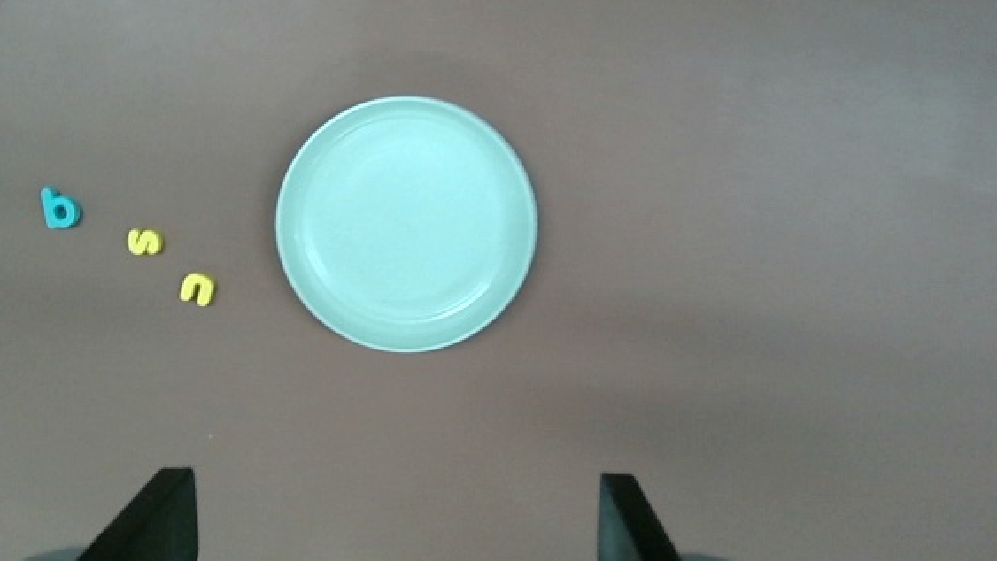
<question>What's the range from the camera to the blue plate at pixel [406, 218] in m?</question>
<answer>Depth: 0.546 metres.</answer>
<question>As viewed from the wrist camera, by how much is the blue plate above or below the gripper's line in m?</question>
<answer>Roughly 0.031 metres up.</answer>
